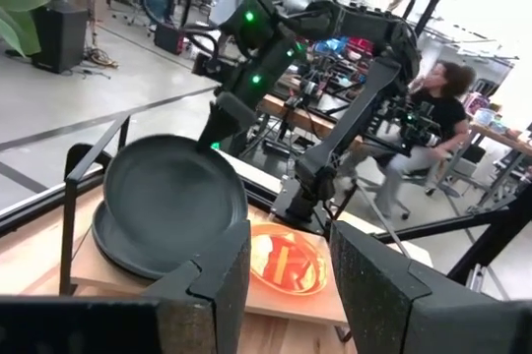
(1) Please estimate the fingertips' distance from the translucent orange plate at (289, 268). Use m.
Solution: 0.408 m
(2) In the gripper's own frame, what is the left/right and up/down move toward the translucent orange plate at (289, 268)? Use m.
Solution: right by 0.025 m / down by 0.246 m
